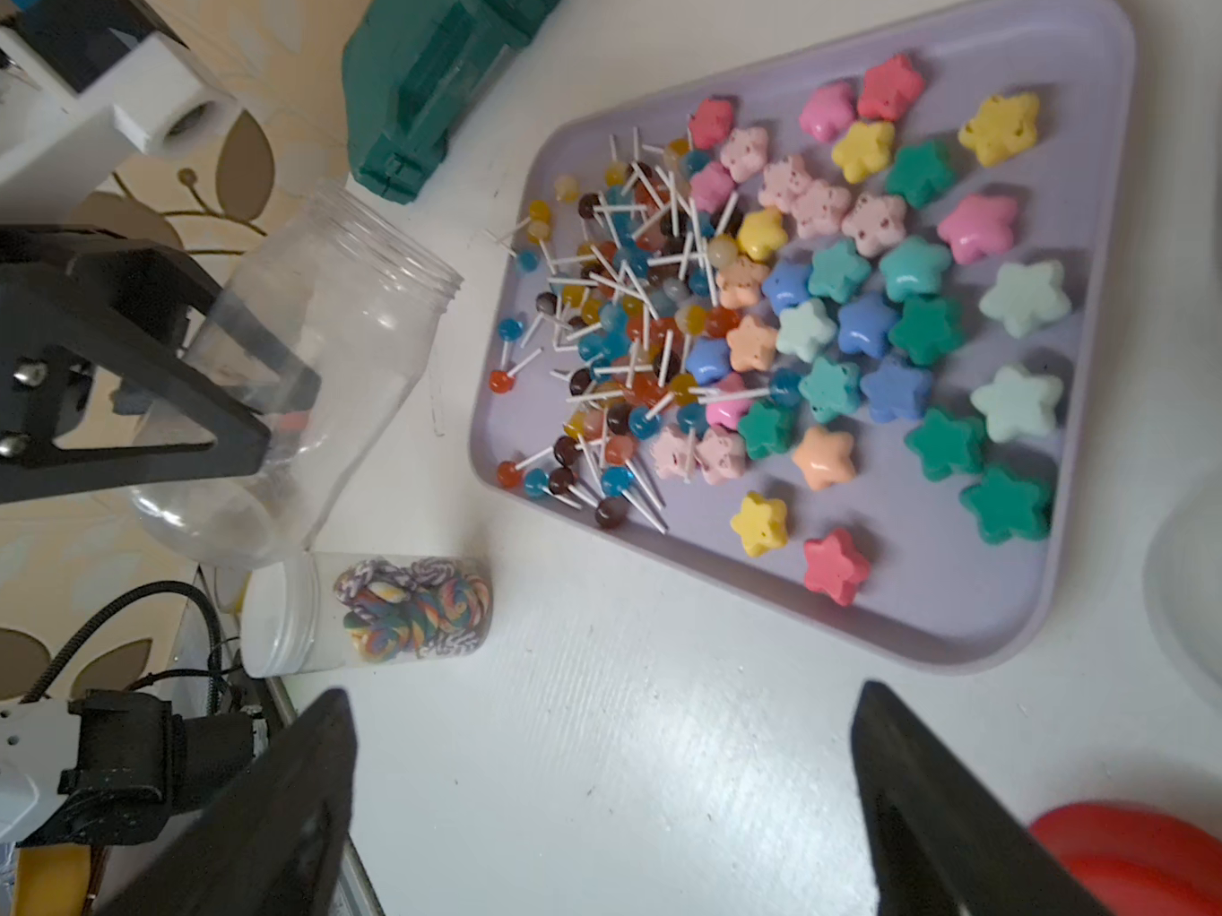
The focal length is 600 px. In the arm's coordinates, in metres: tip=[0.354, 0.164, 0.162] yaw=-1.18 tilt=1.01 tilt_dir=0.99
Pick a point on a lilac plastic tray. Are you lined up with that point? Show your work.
Lilac plastic tray: pixel (952, 604)
Where the gripper would land if lowered vertically: (888, 659)
Gap right in the image ≈ 0.019 m
Gap up in the image ≈ 0.016 m
Image right, in the arm's axes = (cos(yaw), sin(yaw)) = (cos(-1.18), sin(-1.18)) = (0.381, -0.925)
Image up, in the arm's axes = (-sin(yaw), cos(yaw)) = (0.925, 0.381)
Move = gap right · image right + gap up · image up = 0.019 · (0.381, -0.925) + 0.016 · (0.925, 0.381) = (0.022, -0.011) m
New position = tip + move = (0.354, 0.164) + (0.022, -0.011) = (0.376, 0.153) m
Length of the move = √(0.022² + (-0.011)²) = 0.025 m
Lined up (within 0.02 m)? 0.025 ≥ 0.02, so no
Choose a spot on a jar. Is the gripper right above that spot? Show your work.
Jar: pixel (349, 294)
Where the gripper would land if lowered vertically: (888, 659)
Gap right in the image ≈ -0.136 m
Gap up in the image ≈ 0.118 m
Image right, in the arm's axes = (cos(yaw), sin(yaw)) = (cos(-1.18), sin(-1.18)) = (0.381, -0.925)
Image up, in the arm's axes = (-sin(yaw), cos(yaw)) = (0.925, 0.381)
Move = gap right · image right + gap up · image up = -0.136 · (0.381, -0.925) + 0.118 · (0.925, 0.381) = (0.057, 0.171) m
New position = tip + move = (0.354, 0.164) + (0.057, 0.171) = (0.411, 0.335) m
Length of the move = √(0.057² + 0.171²) = 0.180 m
Lined up (within 0.02 m)? 0.180 ≥ 0.02, so no
